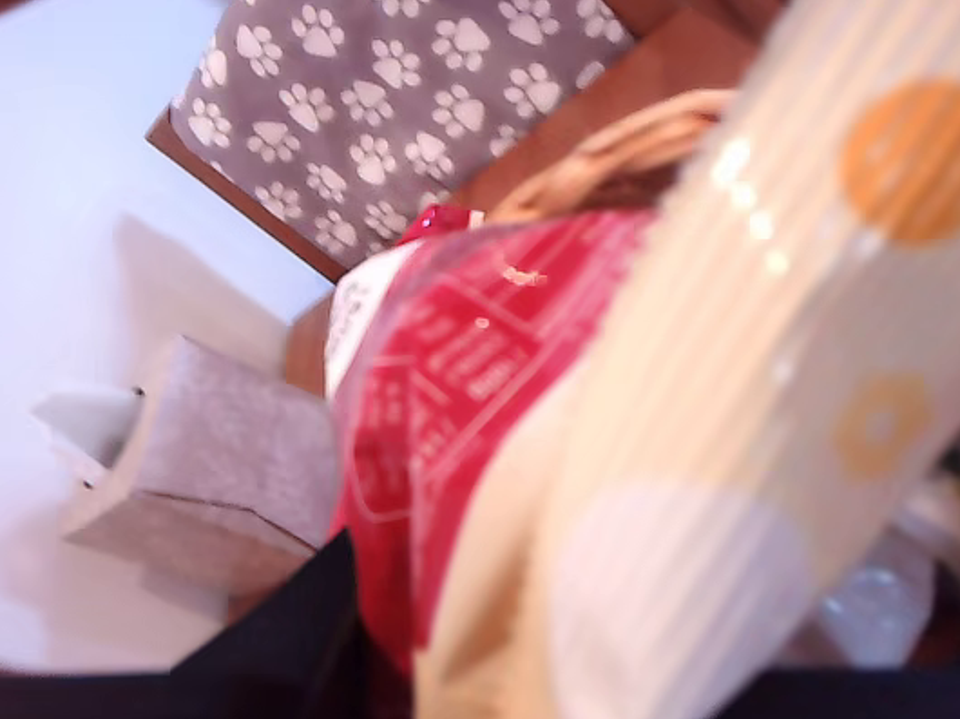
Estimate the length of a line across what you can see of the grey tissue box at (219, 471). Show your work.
True size ≈ 14.1 cm
Endpoints: (172, 575), (264, 374)
Size in pixels = √((264 − 172)² + (575 − 374)²) = 221 px
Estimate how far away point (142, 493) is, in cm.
41.3
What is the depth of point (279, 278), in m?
0.694
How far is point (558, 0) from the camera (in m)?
0.438
